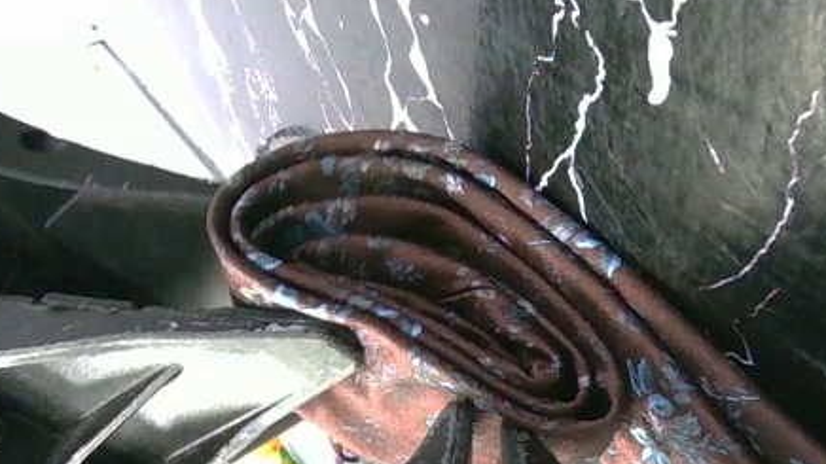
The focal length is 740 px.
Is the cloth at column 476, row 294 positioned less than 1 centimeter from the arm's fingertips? no
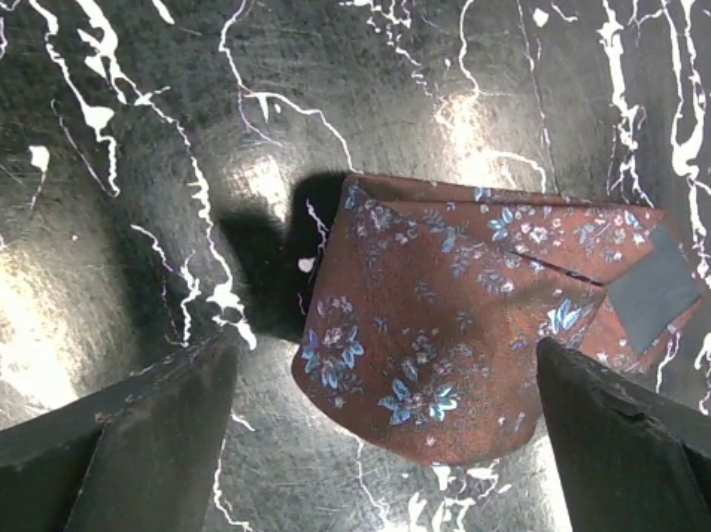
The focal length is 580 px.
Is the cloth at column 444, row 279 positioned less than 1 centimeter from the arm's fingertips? no
